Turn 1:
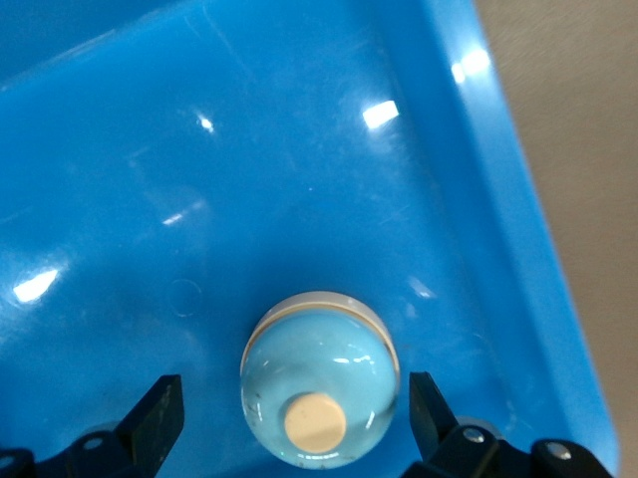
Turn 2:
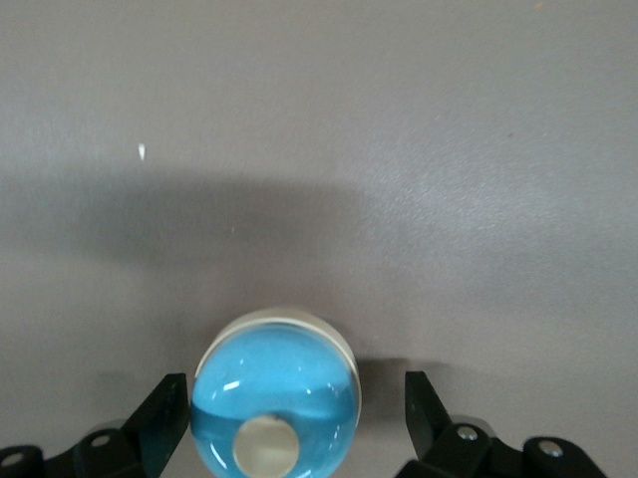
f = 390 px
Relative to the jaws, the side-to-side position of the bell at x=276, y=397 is 0.3 cm left.
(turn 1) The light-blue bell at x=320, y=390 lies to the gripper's right.
